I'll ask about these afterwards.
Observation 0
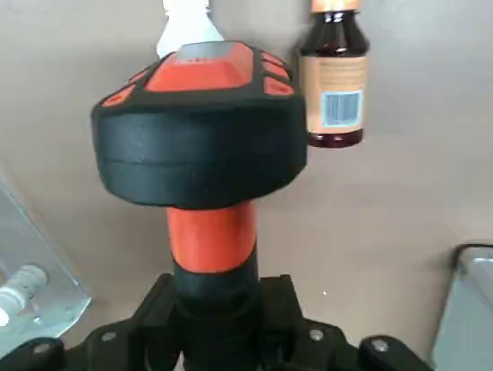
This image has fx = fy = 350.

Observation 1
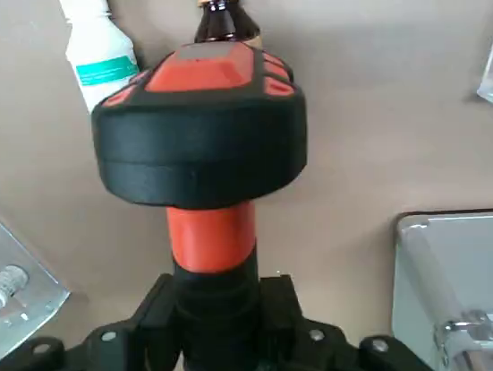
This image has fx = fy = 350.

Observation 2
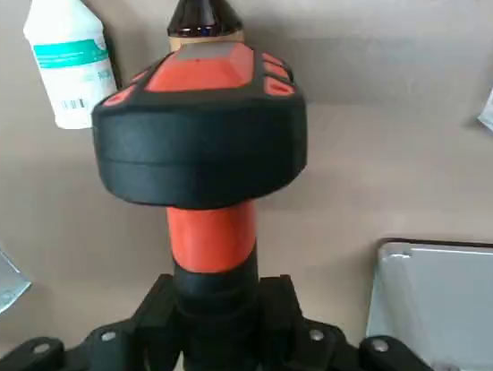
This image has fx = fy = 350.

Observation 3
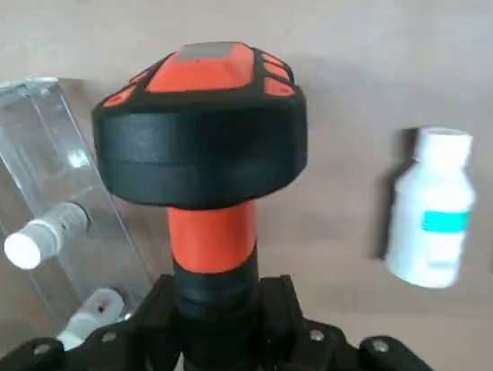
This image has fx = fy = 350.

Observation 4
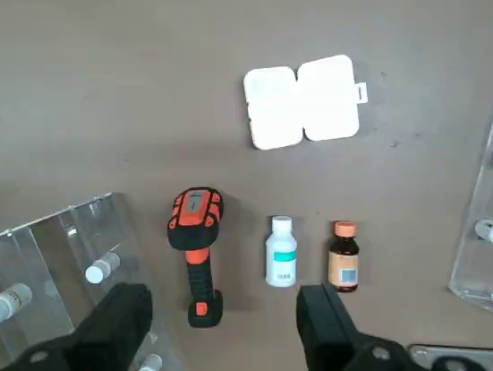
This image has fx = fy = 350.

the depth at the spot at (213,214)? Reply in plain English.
About 18.8 in from the camera.
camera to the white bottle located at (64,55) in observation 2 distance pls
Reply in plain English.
Estimated at 8.1 in.
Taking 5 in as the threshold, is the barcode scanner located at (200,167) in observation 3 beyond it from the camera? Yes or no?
No.
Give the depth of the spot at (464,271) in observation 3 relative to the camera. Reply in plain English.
10.5 in or so.
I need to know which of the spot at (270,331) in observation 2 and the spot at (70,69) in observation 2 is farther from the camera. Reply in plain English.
The spot at (70,69) in observation 2 is further.
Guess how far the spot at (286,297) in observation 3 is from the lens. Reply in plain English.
Its depth is about 4.9 in.
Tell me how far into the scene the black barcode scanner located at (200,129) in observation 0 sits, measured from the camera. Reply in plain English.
Roughly 2.9 in from the viewpoint.
